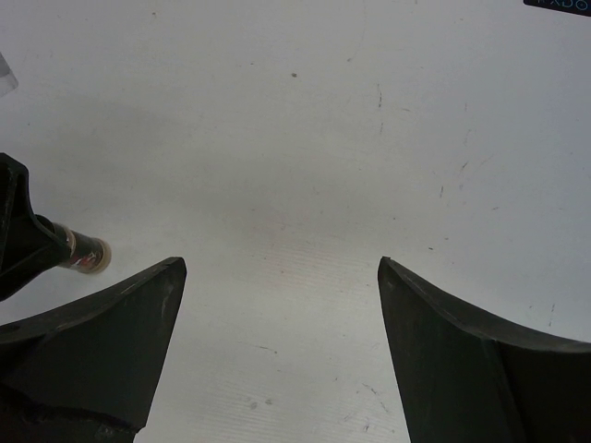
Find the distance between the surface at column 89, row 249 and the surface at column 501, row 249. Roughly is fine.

Roughly 0.44 metres.

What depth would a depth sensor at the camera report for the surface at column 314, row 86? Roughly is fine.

Depth: 0.45 metres.

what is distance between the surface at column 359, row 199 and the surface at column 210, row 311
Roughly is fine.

Around 0.21 metres.

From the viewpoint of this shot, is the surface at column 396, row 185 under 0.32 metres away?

No.

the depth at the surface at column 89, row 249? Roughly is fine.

0.36 metres, roughly.

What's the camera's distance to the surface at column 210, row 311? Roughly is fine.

Its depth is about 0.38 metres.

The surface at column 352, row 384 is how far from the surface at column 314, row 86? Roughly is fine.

Best guess: 0.35 metres.

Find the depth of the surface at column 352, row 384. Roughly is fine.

I'd say 0.36 metres.

